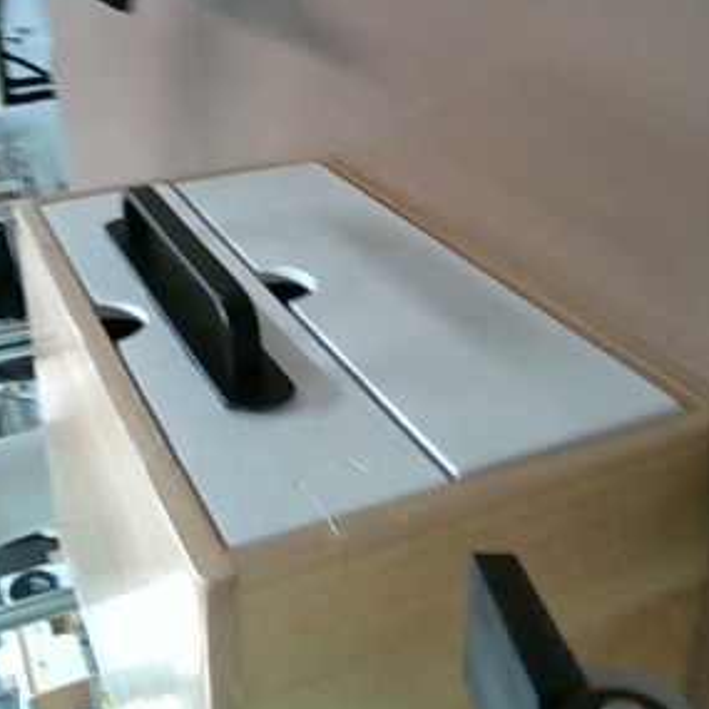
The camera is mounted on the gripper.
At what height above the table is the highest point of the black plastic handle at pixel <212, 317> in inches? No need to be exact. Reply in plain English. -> Its top is 6 inches up.
